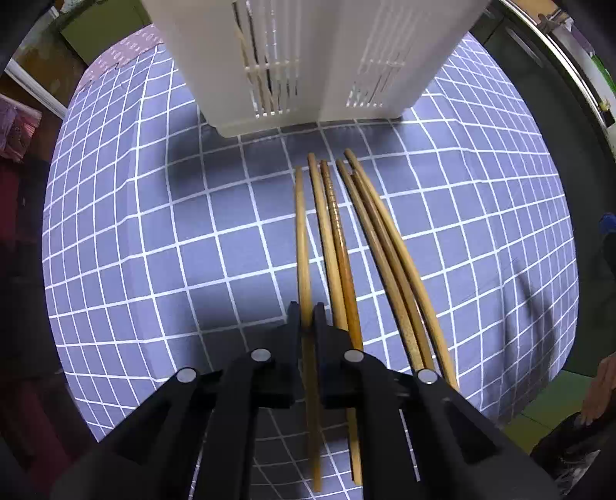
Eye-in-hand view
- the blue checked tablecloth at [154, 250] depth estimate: 0.128 metres
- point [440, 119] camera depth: 0.146 metres
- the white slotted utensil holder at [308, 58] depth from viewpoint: 0.079 metres
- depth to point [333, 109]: 0.124 metres
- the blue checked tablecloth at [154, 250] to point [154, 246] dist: 0.003 metres
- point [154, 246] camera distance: 0.128 metres
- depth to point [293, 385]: 0.068 metres
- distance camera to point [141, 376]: 0.119 metres
